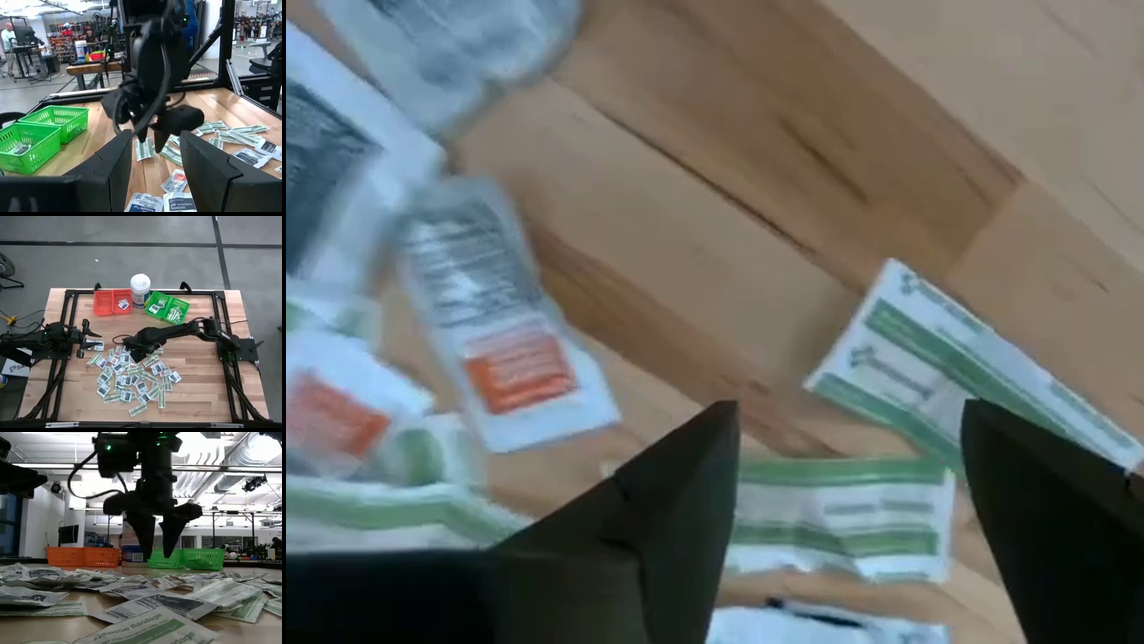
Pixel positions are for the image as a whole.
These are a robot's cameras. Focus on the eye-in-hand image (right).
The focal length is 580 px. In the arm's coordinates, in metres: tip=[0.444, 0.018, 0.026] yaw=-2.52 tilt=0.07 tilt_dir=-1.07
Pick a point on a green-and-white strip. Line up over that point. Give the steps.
Green-and-white strip: pixel (841, 510)
Spot straight below the gripper: (842, 356)
Offset right in the image: about 0.001 m
Offset up in the image: about -0.044 m
Image right, in the arm's axes = (cos(yaw), sin(yaw)) = (cos(-2.52), sin(-2.52)) = (-0.813, -0.582)
Image up, in the arm's axes = (-sin(yaw), cos(yaw)) = (0.582, -0.813)
Move = offset right * image right + offset up * image up = 0.001 * (-0.813, -0.582) + (-0.044) * (0.582, -0.813) = (-0.026, 0.035) m
Goal = tip + move = (0.444, 0.018) + (-0.026, 0.035) = (0.418, 0.053) m
Length of the move = sqrt((-0.026)^2 + 0.035^2) = 0.044 m
Lined up before the move (within 0.02 m)? 0.044 >= 0.02, so no
